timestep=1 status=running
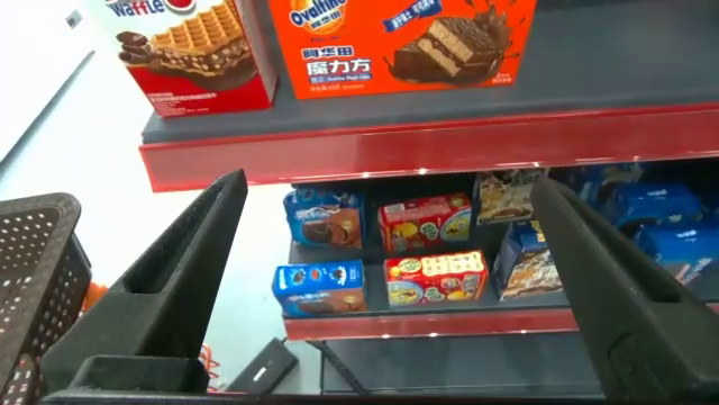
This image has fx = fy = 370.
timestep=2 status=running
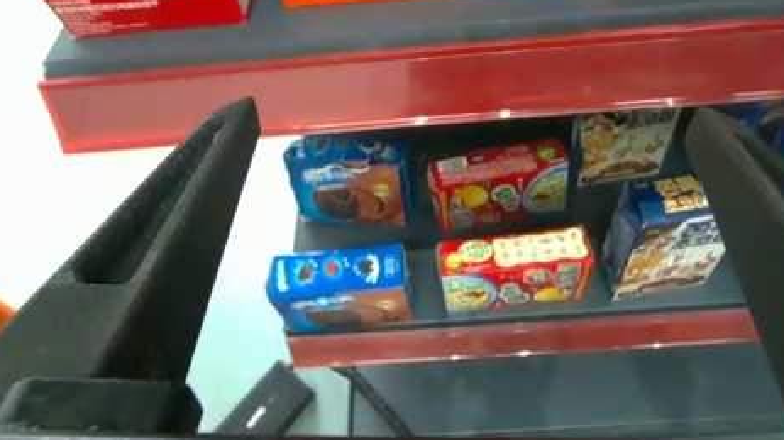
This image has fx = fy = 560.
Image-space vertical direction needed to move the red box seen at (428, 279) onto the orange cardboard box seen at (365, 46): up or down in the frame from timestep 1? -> up
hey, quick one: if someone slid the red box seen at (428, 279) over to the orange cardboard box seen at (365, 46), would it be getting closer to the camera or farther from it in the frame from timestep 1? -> closer
